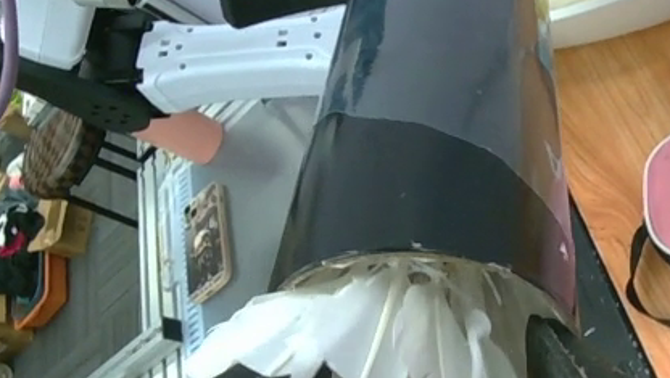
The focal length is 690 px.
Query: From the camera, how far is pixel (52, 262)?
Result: 327.7 centimeters
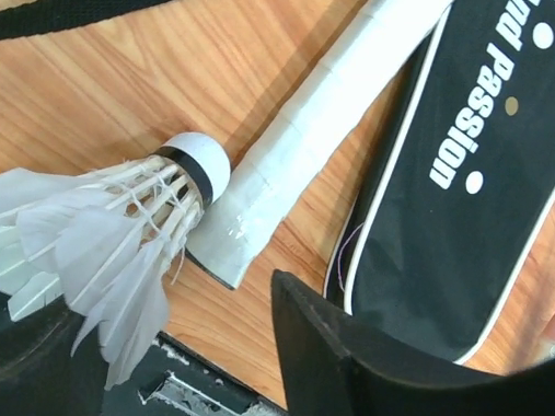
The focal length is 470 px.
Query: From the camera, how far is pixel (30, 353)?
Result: 7.5 centimeters
